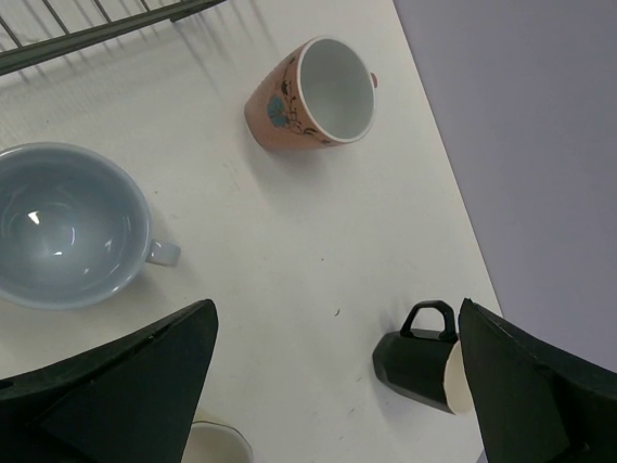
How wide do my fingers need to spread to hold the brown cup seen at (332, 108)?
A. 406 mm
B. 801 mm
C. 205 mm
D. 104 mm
D
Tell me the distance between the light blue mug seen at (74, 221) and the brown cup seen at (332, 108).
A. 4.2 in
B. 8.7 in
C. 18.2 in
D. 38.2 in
B
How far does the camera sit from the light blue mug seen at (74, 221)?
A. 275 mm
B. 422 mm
A
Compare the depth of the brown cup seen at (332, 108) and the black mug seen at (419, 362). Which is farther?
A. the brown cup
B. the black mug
B
